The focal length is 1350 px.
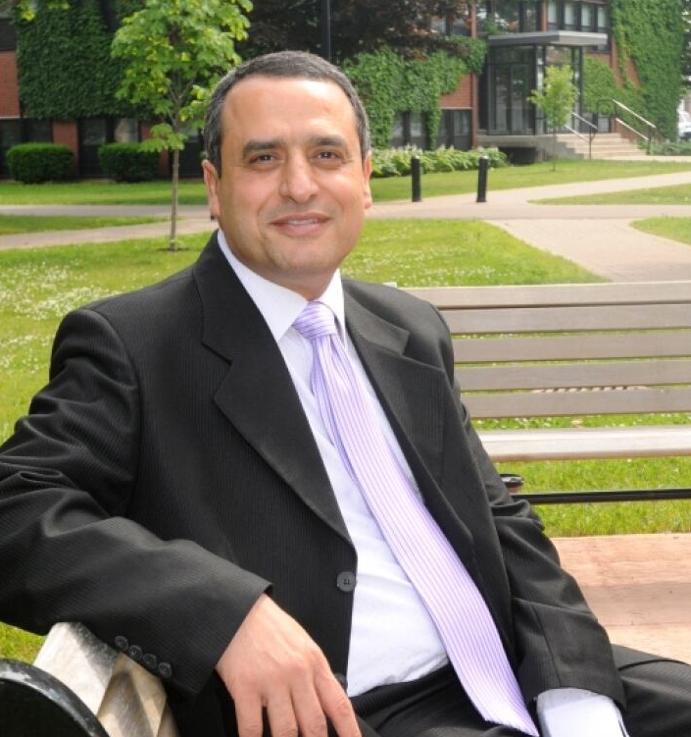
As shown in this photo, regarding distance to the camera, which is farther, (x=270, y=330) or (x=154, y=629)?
(x=270, y=330)

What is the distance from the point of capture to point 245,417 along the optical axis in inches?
92.6

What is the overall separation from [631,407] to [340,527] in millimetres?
3202

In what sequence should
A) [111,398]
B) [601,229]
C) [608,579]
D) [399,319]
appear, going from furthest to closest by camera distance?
1. [601,229]
2. [608,579]
3. [399,319]
4. [111,398]

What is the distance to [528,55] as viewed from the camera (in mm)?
54167

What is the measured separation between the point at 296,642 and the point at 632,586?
3.28m

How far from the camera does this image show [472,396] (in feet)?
17.1

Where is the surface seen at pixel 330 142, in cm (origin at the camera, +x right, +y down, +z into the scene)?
(-3, -43, 258)

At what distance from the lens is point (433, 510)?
2525 millimetres

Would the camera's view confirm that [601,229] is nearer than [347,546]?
No

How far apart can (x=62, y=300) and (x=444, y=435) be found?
12.1 m

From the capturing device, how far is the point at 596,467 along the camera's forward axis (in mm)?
7093

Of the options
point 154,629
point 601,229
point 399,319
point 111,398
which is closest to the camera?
point 154,629

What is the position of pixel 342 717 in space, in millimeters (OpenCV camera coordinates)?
(-4, 507, 1963)

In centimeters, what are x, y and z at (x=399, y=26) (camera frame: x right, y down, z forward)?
(135, -852, 3370)

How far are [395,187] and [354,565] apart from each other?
107ft

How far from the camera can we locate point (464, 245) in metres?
18.6

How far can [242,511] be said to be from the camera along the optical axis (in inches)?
90.0

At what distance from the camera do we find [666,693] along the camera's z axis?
253cm

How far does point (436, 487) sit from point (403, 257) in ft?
49.2

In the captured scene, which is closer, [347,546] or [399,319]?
[347,546]

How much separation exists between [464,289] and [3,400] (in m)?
4.85

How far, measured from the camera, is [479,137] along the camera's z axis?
52732mm
